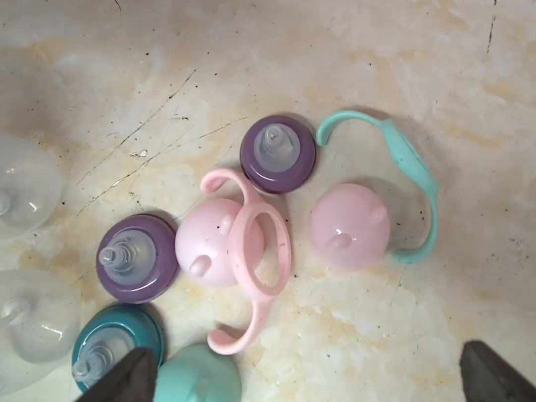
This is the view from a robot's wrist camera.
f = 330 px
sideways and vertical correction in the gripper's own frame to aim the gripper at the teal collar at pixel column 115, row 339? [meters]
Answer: Left: 0.142 m, down: 0.118 m.
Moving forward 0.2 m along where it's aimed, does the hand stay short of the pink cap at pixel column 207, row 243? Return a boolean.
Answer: False
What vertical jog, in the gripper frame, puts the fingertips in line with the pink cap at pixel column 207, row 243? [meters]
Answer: Down: 0.054 m.
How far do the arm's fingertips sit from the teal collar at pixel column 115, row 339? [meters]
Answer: 0.215 m.
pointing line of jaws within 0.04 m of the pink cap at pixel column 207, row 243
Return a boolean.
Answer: False
